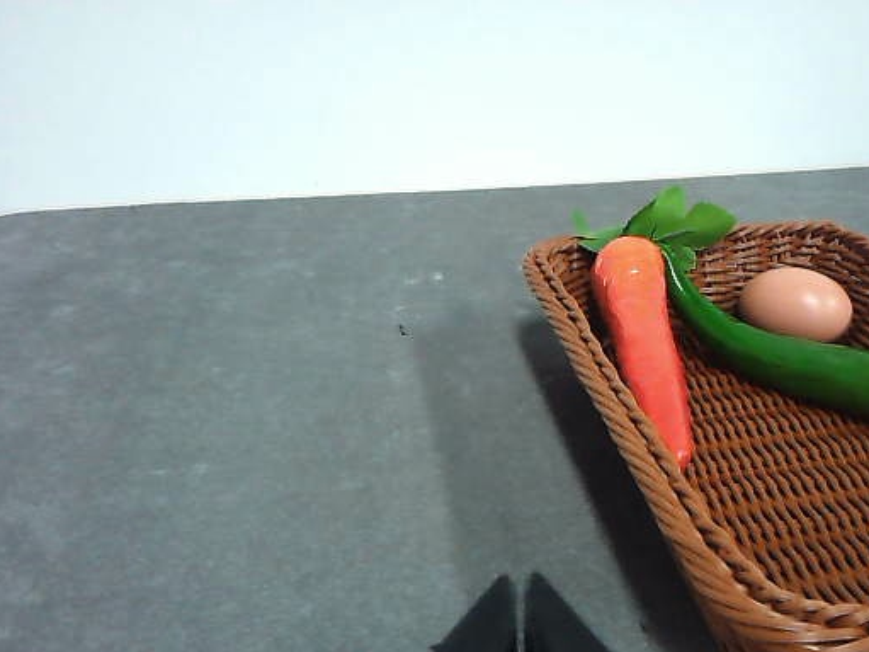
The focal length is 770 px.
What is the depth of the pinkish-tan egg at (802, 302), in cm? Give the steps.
True size ≈ 5.8 cm
Endpoints: (741, 291), (851, 311)
Size in pixels = sqrt((851 - 741)^2 + (311 - 291)^2) = 112 px
Distance from the camera = focal length * true size / size in pixels = 770 * 5.8 / 112 = 39.9 cm
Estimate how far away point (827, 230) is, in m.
0.45
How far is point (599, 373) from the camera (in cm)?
29.9
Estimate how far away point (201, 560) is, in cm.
30.4
